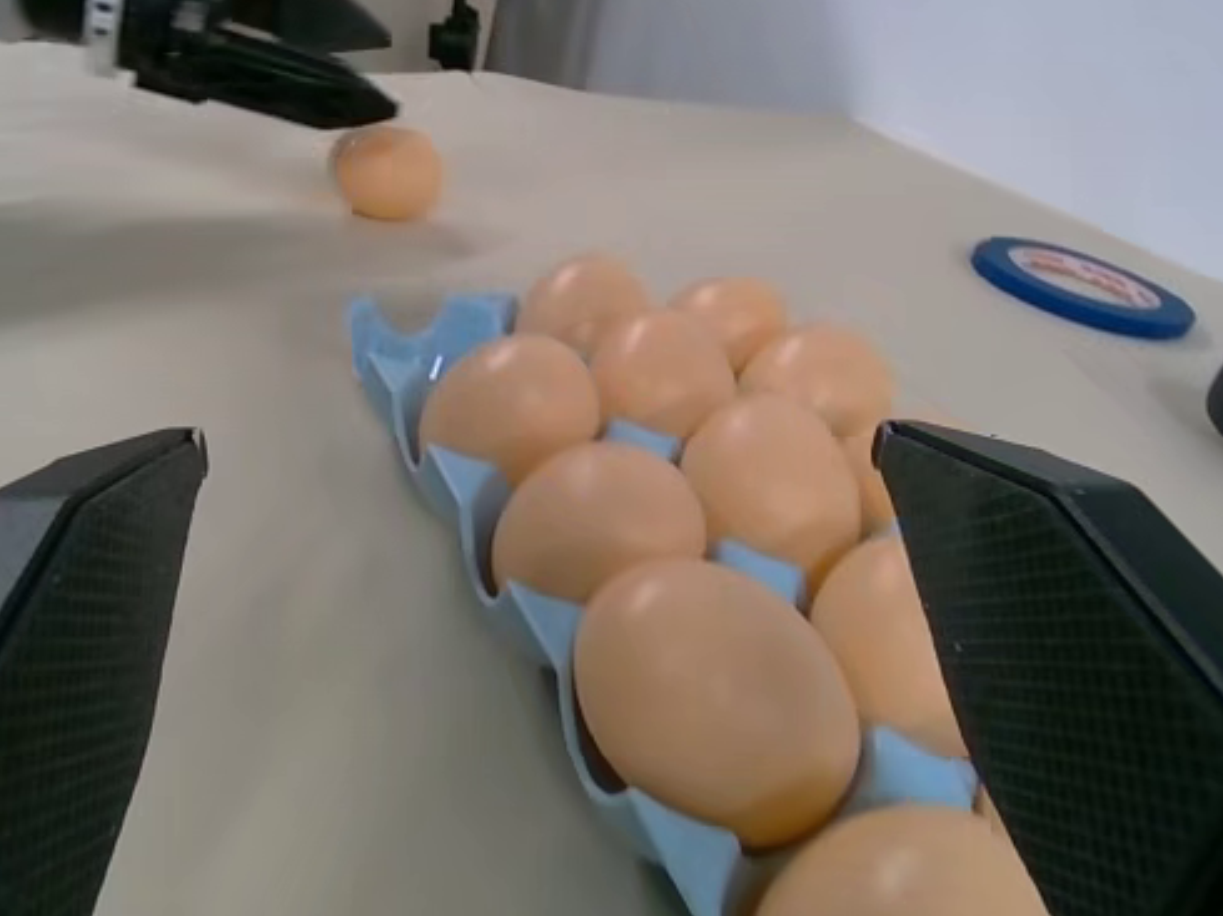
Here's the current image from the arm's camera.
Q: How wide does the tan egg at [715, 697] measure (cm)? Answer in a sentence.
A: The real width of the tan egg at [715, 697] is roughly 4.9 cm.
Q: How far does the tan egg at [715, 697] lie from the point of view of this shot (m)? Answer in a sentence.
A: Measured from the camera, the tan egg at [715, 697] is 0.154 m away.
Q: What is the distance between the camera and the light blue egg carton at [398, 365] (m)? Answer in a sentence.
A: Relative to the camera, the light blue egg carton at [398, 365] sits at a depth of 0.267 m.
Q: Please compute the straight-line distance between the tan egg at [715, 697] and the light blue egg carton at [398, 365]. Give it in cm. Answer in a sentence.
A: Going straight from the tan egg at [715, 697] to the light blue egg carton at [398, 365] covers 14.0 cm.
